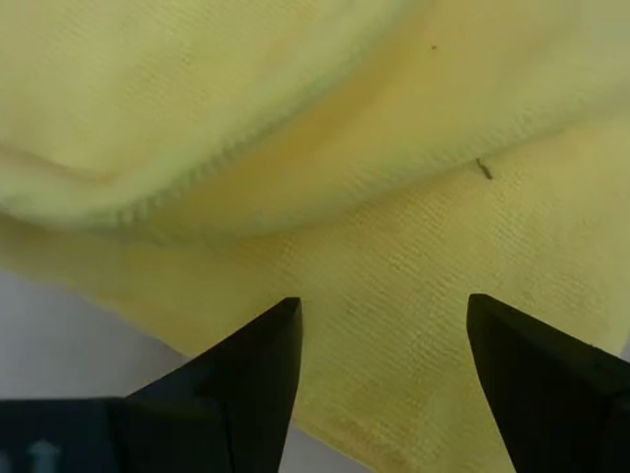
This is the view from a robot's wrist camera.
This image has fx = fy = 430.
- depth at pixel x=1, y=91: 11 cm
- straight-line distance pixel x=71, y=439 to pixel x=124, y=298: 8 cm
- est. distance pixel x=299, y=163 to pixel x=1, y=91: 8 cm
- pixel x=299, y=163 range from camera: 12 cm
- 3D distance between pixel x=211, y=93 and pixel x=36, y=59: 4 cm
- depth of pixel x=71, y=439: 4 cm
